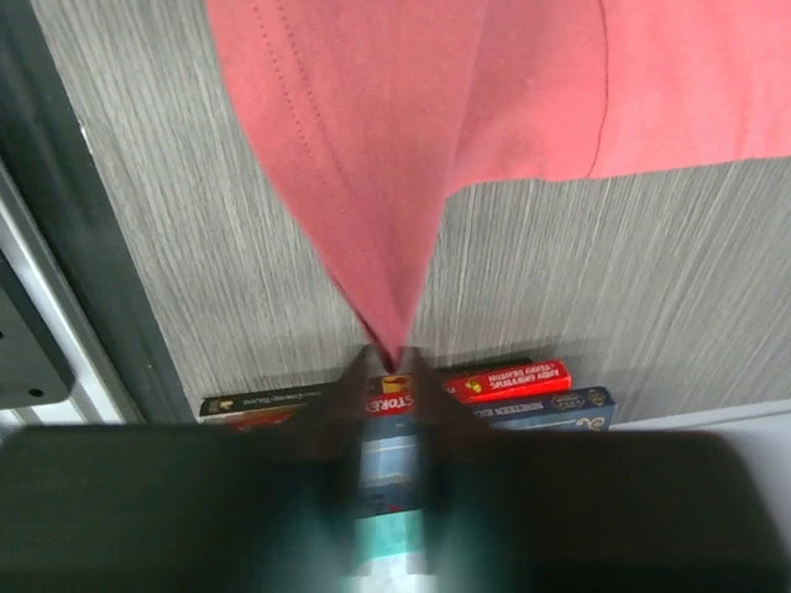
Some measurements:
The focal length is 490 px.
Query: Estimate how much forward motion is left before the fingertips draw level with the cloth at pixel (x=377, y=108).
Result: 7.9 centimeters
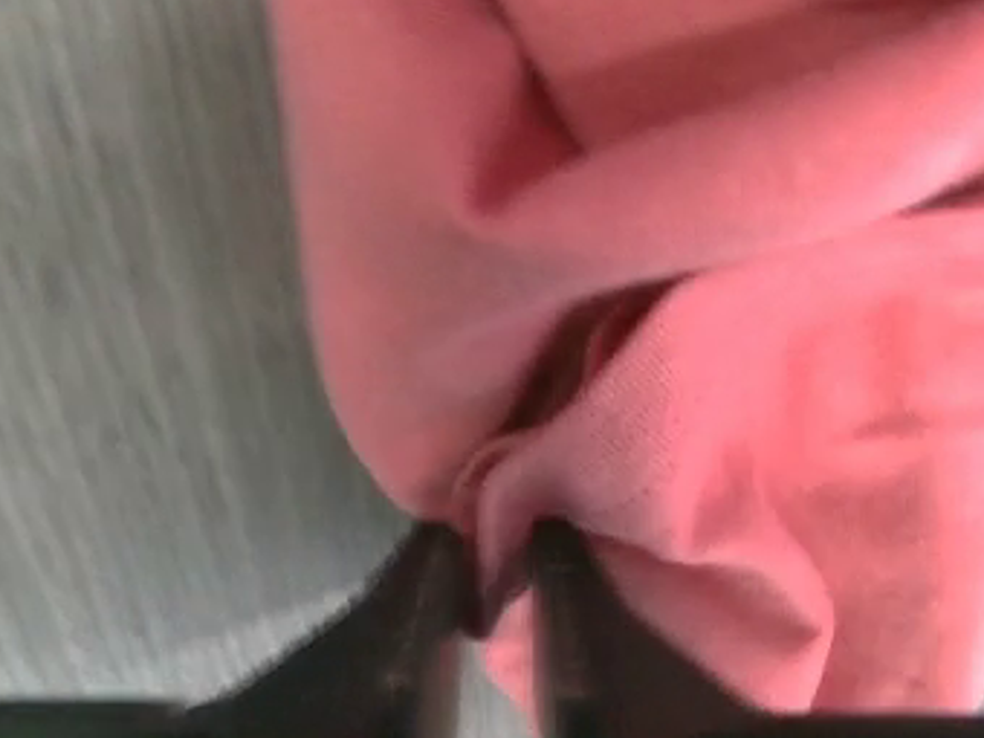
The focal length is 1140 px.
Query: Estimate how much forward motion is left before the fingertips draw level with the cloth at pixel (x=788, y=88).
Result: 1.1 centimeters
